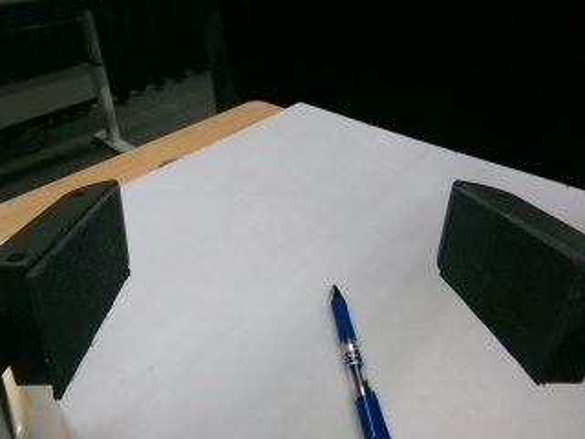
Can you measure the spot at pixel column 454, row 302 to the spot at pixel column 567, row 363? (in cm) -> 26.3 centimeters
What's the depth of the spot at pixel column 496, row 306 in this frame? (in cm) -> 9.1 centimeters
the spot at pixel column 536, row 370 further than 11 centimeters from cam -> Nope
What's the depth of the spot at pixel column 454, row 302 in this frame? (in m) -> 0.328 meters
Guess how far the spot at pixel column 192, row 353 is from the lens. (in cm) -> 27.7 centimeters
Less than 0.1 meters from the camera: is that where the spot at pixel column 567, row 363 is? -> Yep
